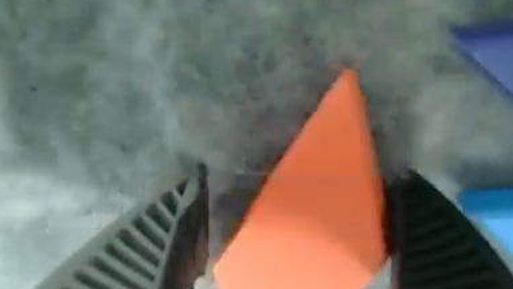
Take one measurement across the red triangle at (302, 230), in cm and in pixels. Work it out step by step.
Actual size ~ 2.5 cm
Opposite edges: (257, 199), (372, 278)
Size in pixels = sqrt((372 - 257)**2 + (278 - 199)**2) = 140 px
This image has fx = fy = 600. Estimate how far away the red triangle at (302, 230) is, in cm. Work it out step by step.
Depth = focal length * actual size / size in pixels = 600 * 2.5 / 140 = 10.7 cm
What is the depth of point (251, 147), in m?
0.114
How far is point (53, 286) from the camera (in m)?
0.091
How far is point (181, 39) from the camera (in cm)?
10.3
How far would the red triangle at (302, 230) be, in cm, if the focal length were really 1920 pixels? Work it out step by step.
Depth = focal length * actual size / size in pixels = 1920 * 2.5 / 140 = 34.3 cm
